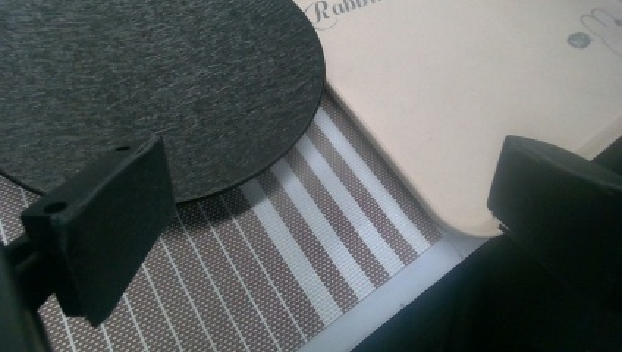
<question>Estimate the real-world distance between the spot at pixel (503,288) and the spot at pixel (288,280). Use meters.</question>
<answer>I get 0.126 m.</answer>
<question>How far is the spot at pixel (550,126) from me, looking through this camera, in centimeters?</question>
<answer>24.6 cm, roughly.</answer>
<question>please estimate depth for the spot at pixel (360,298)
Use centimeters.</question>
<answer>It's about 17.0 cm away.</answer>
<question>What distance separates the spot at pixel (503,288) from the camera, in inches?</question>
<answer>About 7.3 in from the camera.</answer>
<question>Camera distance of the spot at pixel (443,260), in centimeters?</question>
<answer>Around 18.7 cm.</answer>
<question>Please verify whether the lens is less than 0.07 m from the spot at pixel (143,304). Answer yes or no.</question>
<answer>No.</answer>
